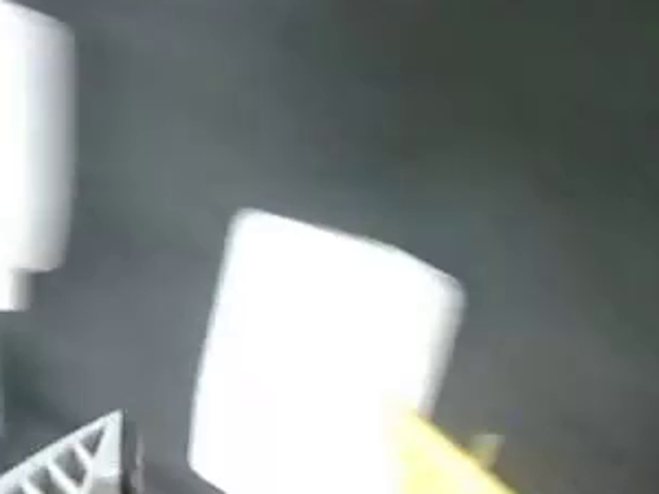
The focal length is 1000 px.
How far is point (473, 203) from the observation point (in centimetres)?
19.7

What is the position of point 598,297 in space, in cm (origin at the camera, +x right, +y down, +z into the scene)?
(5.0, 1.0, 19.7)

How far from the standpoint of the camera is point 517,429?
0.652 ft

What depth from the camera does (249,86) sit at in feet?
0.648

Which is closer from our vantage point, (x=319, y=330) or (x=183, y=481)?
(x=319, y=330)

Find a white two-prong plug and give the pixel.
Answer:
(317,372)

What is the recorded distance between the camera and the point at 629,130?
0.196 m

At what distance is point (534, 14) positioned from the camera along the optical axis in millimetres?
195

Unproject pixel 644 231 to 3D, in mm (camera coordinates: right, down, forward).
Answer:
(58, -3, 196)

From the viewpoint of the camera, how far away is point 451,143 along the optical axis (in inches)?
7.75

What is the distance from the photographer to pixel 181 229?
199mm

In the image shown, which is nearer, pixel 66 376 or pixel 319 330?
pixel 319 330

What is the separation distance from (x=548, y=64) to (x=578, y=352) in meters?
0.054

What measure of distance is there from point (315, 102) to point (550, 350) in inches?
2.57

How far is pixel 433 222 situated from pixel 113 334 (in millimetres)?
68

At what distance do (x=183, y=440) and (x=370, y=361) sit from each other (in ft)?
0.162

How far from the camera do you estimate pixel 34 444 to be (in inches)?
7.98
